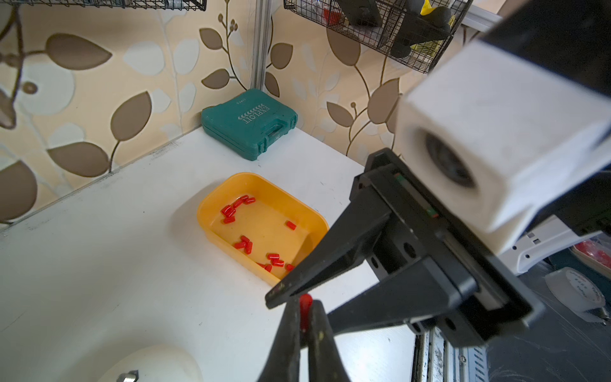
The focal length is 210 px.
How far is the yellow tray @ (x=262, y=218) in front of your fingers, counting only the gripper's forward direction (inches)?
13.4in
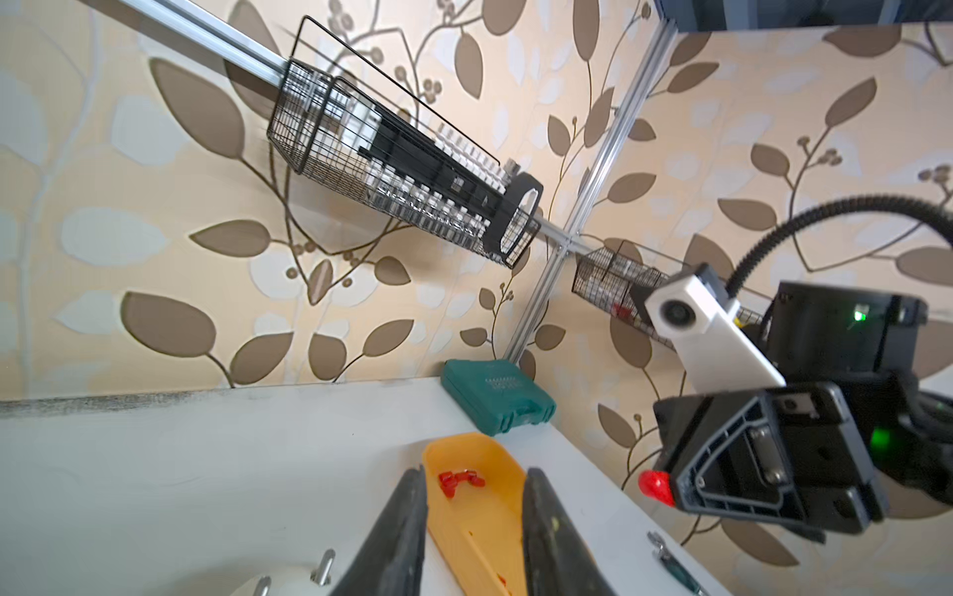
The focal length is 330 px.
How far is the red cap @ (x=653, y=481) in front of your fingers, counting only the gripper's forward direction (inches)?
2.1in
